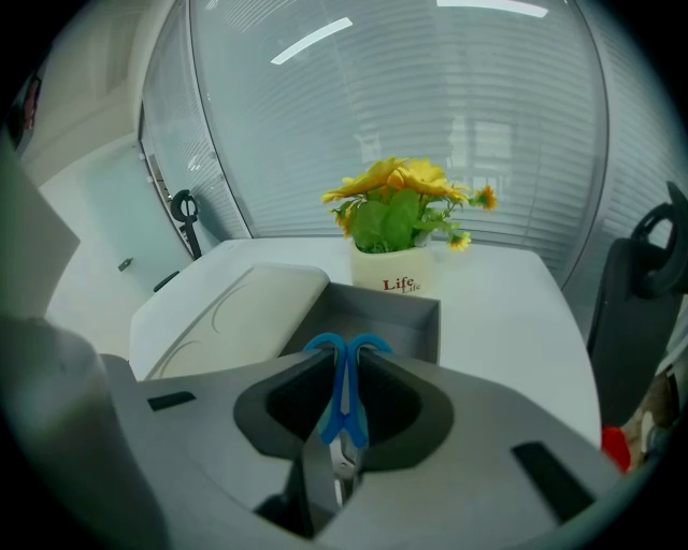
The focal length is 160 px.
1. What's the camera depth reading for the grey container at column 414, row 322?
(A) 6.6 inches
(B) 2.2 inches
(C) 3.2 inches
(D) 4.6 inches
A
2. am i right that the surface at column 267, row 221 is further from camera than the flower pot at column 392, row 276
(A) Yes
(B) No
A
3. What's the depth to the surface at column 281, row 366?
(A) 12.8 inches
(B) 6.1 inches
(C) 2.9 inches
C
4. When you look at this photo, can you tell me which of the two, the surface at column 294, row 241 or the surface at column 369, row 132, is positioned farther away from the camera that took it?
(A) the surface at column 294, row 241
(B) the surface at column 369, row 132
A
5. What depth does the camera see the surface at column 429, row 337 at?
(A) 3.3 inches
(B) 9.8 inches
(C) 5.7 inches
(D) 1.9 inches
C
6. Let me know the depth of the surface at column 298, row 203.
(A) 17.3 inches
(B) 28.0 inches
A
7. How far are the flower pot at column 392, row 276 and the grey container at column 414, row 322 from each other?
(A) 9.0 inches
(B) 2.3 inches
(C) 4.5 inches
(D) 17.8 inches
B
